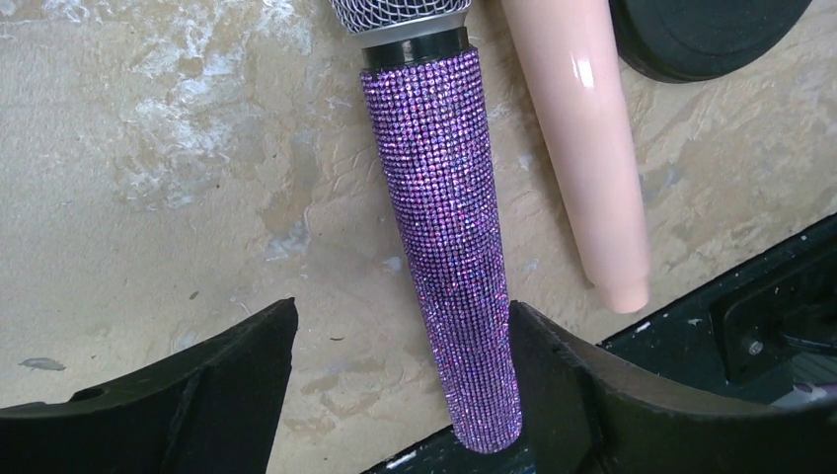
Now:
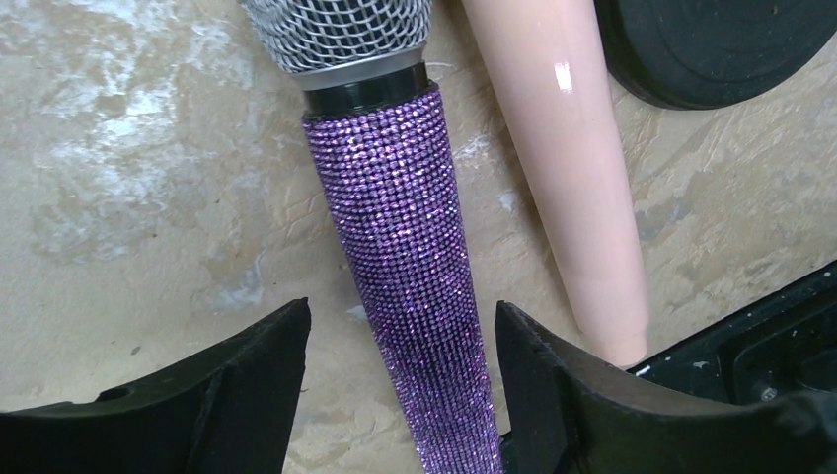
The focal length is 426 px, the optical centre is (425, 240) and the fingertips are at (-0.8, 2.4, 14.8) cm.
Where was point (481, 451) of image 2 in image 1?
[503, 397]
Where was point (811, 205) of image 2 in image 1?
[788, 174]
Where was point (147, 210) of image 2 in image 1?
[213, 163]
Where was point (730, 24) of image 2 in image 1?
[715, 4]
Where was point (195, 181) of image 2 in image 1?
[257, 136]
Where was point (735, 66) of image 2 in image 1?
[720, 41]
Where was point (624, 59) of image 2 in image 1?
[625, 35]
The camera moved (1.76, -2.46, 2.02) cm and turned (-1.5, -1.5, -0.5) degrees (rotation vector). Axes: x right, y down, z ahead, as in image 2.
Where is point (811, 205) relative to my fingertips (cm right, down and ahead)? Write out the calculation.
In image 1: (788, 174)
Lens distortion: small
Corrected for the turn = (788, 174) rotated by (1.5, 1.5, 0.5) degrees = (810, 164)
Parallax in y = 164 − 205 = -41 px
Pixels from centre = 164 − 240 = -76 px
Depth = (focal length × move down − pixels from centre × move ahead) ÷ parallax = (426 × (-2.46) − (-76) × 2.02) ÷ (-41) = (-1047.96 − (-153.52)) ÷ (-41) = -894.44 ÷ (-41) = 21.8 cm
Right of the camera ≈ 20.1 cm
Down from the camera ≈ -1.8 cm
From the fingertips = (right, down, depth) − fingertips = (20.1, -1.8, 21.8) − (-0.8, 2.4, 14.8) = (20.9, -4.2, 7.0) cm
Between the fingers? no
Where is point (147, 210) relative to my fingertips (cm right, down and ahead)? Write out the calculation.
In image 1: (213, 163)
Lens distortion: small
Corrected for the turn = (213, 163) rotated by (1.5, 1.5, 0.5) degrees = (226, 151)
Parallax in x = 226 − 147 = 79 px
Pixels from centre = 226 − 425 = -199 px
Depth = (focal length × move right − pixels from centre × move ahead) ÷ parallax = (426 × 1.76 − (-199) × 2.02) ÷ 79 = (749.76 − (-401.98)) ÷ 79 = 1151.74 ÷ 79 = 14.6 cm
Right of the camera = (x − centre x) × depth ÷ focal length = (147 − 425) × 14.6 ÷ 426 = -9.5 cm
Down from the camera = (y − centre y) × depth ÷ focal length = (210 − 240) × 14.6 ÷ 426 = -1.0 cm
From the fingertips = (right, down, depth) − fingertips = (-9.5, -1.0, 14.6) − (-0.8, 2.4, 14.8) = (-8.7, -3.4, -0.2) cm
Between the fingers? no
